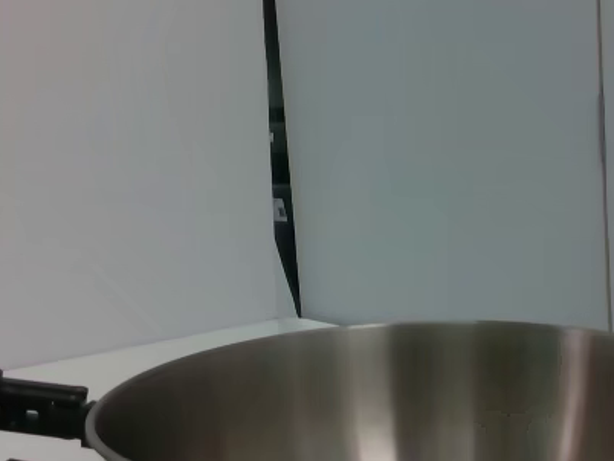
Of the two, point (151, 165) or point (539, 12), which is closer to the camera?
point (539, 12)

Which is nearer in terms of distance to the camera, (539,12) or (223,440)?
(223,440)

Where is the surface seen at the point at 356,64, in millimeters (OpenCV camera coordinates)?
(46, -156, 864)

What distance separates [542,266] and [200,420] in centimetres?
38.5

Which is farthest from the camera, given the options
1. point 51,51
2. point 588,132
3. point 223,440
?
point 51,51

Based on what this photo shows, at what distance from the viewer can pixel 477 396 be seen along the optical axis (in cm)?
42.6

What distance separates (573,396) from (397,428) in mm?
87

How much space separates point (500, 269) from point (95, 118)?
1.274 feet

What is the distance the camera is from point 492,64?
0.723m

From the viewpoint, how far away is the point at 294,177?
0.984 metres

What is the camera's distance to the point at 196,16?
0.904 m

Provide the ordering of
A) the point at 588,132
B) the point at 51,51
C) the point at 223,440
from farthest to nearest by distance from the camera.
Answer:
the point at 51,51 > the point at 588,132 > the point at 223,440

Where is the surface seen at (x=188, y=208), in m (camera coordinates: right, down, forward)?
(-0.115, -0.022, 0.918)

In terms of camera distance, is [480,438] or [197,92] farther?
[197,92]

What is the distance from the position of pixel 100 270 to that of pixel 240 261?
147 mm

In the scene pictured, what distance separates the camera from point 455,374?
0.432m

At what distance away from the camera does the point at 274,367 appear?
1.430 feet

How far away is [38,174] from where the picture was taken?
836 millimetres

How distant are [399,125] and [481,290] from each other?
0.552ft

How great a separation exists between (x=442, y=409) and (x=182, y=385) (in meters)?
0.121

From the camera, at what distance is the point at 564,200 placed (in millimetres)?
684

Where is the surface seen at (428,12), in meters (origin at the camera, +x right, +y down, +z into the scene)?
(0.102, -0.184, 0.774)

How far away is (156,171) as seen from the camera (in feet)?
2.937
